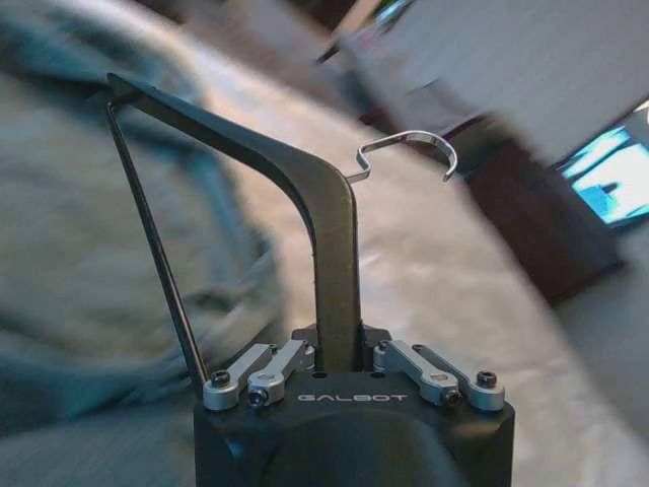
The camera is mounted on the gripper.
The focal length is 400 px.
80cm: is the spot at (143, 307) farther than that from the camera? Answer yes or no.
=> no
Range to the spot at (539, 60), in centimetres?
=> about 311.2cm
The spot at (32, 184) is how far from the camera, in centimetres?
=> about 33.4cm
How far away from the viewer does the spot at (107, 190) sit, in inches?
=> about 15.1in
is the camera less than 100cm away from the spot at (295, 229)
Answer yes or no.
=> yes
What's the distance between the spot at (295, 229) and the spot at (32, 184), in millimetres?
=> about 337mm
